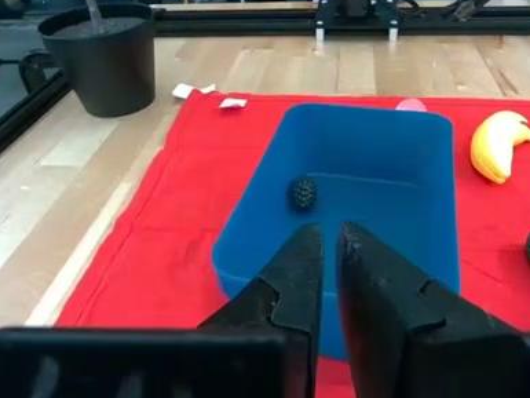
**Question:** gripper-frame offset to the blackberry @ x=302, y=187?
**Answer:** left 0.1 centimeters; down 8.0 centimeters; forward 22.6 centimeters

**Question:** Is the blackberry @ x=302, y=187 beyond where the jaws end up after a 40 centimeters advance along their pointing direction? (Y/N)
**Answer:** N

